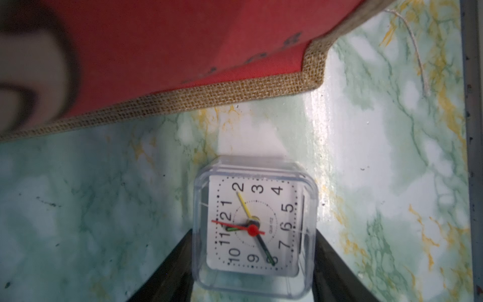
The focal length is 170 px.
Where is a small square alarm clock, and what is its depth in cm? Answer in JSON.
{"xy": [255, 196], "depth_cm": 8.4}
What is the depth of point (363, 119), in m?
0.110
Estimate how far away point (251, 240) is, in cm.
8.6
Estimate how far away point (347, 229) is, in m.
0.112
